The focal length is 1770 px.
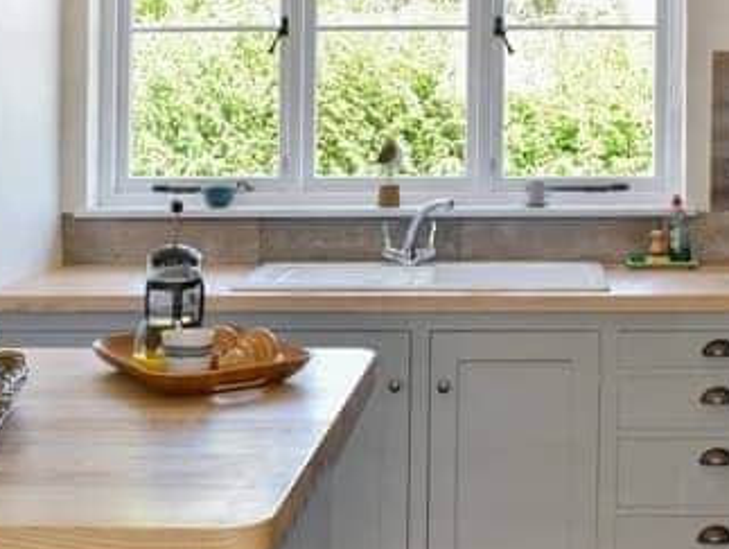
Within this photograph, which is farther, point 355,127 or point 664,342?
point 355,127

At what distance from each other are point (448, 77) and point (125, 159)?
0.94 metres

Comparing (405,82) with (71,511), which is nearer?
(71,511)

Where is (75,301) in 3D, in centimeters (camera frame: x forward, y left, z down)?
(414, 68, 6)

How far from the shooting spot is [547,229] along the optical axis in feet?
16.1

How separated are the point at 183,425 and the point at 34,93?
2.30m

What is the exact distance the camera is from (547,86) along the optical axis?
496 centimetres

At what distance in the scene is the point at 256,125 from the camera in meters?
4.99

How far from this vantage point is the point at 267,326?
418cm

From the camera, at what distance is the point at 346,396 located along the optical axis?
266 cm

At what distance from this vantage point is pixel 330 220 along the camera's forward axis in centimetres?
487

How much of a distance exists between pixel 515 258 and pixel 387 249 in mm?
375

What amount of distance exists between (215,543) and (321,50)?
328 cm

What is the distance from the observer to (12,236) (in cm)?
435

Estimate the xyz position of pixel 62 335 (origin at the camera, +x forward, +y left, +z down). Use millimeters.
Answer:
(4171, 718, 144)

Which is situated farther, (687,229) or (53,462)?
(687,229)

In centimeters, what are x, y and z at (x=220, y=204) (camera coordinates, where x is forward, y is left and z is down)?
(486, 40, -19)

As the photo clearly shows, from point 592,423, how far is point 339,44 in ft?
4.58

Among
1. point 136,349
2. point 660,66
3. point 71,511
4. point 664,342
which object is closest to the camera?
point 71,511

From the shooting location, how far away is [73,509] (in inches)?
74.6

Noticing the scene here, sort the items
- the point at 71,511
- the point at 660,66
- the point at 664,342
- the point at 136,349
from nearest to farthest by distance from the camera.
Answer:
the point at 71,511 < the point at 136,349 < the point at 664,342 < the point at 660,66

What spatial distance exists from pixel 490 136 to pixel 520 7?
1.19ft

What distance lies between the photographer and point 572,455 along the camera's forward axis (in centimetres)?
421
